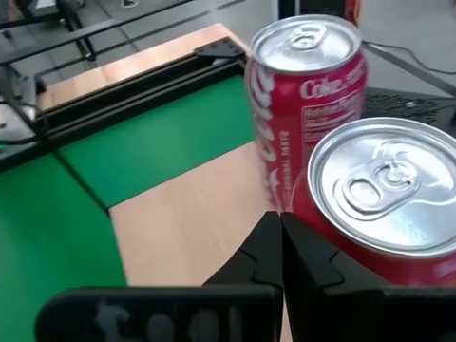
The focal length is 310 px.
The Coke can seen at column 307, row 67 lies to the gripper's right.
Per the wrist feed, pointing the jaws at the Coke can seen at column 307, row 67 needs a move up.
Right now, the red Coca-Cola can seen at column 393, row 191 is 42 millimetres from the gripper tips.
